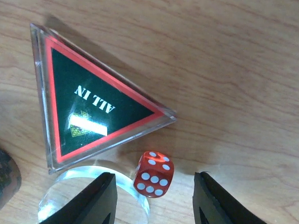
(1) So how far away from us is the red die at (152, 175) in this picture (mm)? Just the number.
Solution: 87
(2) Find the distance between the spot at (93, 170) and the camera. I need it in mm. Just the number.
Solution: 105
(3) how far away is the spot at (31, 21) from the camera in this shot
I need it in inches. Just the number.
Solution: 3.4
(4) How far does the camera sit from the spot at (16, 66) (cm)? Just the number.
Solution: 9.2
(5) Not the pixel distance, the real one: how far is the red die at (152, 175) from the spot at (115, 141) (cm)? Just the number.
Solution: 2.4
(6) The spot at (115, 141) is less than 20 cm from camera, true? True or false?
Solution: True.
